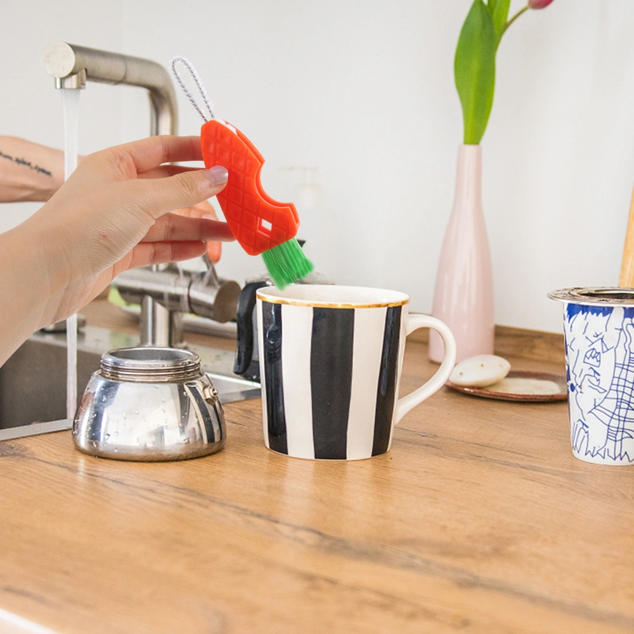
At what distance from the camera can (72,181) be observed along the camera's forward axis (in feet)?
1.90

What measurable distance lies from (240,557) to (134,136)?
1.22m

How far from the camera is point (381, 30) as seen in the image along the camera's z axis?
3.84ft

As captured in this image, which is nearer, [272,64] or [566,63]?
[566,63]

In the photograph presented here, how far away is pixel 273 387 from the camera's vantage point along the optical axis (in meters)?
0.60

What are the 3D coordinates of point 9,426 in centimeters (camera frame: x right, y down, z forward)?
(-47, 17, 117)

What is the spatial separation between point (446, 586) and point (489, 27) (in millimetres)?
758

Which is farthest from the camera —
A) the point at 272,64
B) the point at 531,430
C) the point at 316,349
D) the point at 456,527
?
the point at 272,64

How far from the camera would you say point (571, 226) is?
1045 mm

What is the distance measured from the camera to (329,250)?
1.20 meters

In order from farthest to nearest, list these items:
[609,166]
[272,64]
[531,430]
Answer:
1. [272,64]
2. [609,166]
3. [531,430]

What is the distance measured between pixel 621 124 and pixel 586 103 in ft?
0.18

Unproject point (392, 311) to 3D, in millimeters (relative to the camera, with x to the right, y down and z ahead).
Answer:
(59, -4, 591)

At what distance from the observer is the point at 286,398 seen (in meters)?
0.59

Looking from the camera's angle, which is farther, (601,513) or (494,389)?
(494,389)

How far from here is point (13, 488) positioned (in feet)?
1.69

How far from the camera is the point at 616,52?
0.98 m

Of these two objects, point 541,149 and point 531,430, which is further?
point 541,149

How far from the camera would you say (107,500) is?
1.63ft

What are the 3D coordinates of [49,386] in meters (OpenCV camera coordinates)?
(-0.40, 0.10, 1.13)

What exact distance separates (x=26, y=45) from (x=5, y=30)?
0.04 metres

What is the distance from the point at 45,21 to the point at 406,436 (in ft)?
3.53

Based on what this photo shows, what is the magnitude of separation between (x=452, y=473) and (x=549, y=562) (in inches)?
6.0
